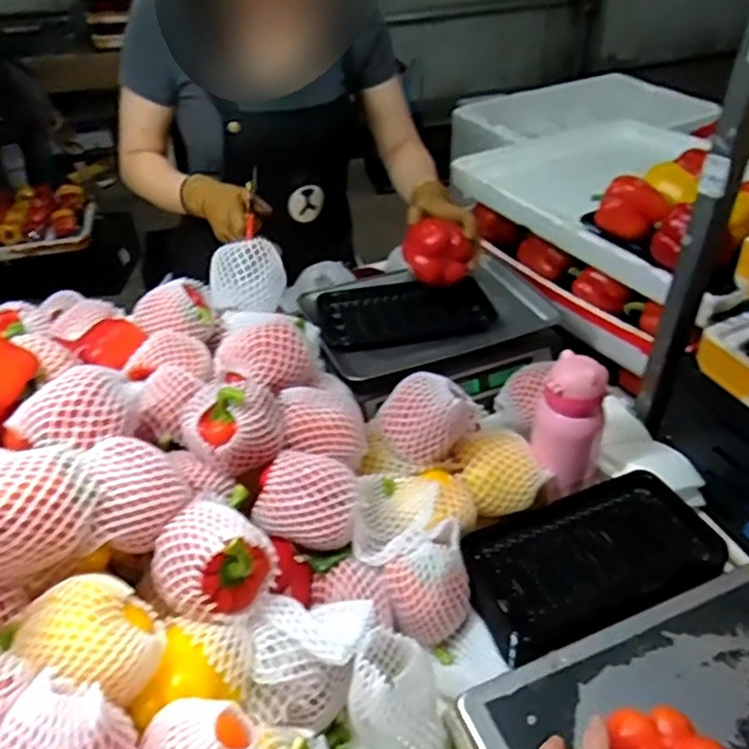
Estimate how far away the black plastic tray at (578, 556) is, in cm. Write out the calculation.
Opposite edges: (475, 609), (694, 511)
Actual span ≈ 24.4 cm
Span in the image = √((694 − 475)² + (609 − 511)²) = 240 px
Focal length ≈ 680 px
Distance from the camera = focal length × actual span ÷ span in the image = 680 × 24.4 ÷ 240 = 69.1 cm
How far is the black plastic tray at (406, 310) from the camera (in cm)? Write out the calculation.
Opposite edges: (316, 322), (490, 301)
Actual span ≈ 25.3 cm
Span in the image = √((490 − 316)² + (322 − 301)²) = 175 px
Distance from the camera = focal length × actual span ÷ span in the image = 680 × 25.3 ÷ 175 = 98.3 cm
